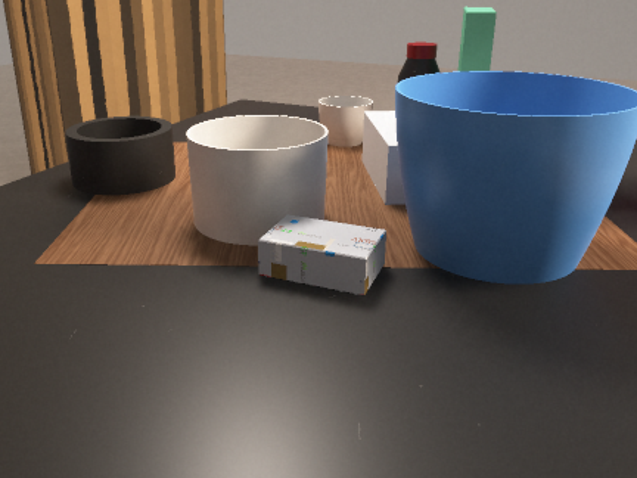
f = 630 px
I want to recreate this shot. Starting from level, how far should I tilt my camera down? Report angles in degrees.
about 24 degrees

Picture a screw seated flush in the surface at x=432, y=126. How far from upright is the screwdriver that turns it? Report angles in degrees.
about 87 degrees

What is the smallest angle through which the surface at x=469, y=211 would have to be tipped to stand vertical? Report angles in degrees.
about 11 degrees

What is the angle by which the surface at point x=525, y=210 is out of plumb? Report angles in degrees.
about 11 degrees

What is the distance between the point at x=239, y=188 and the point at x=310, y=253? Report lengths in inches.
about 3.1 in

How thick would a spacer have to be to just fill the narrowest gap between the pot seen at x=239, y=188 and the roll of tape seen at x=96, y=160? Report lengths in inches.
about 2.6 in

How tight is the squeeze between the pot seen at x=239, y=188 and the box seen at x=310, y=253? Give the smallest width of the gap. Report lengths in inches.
about 0.3 in

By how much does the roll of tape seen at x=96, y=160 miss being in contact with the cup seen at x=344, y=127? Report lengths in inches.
about 6.8 in

